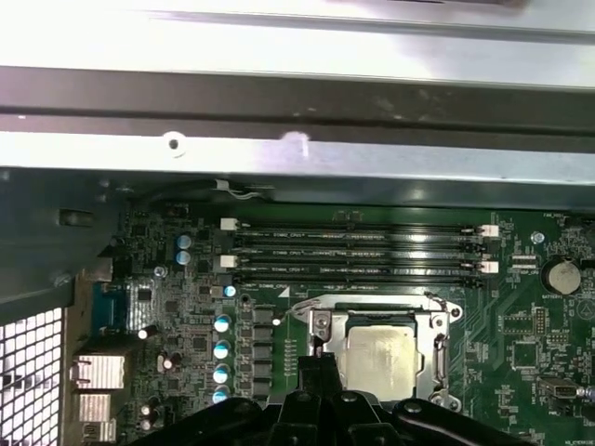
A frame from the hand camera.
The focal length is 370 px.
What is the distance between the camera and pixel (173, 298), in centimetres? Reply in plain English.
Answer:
Around 21.4 cm.
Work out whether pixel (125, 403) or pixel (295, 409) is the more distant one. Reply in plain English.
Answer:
My answer is pixel (125, 403).
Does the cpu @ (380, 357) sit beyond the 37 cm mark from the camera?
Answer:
no
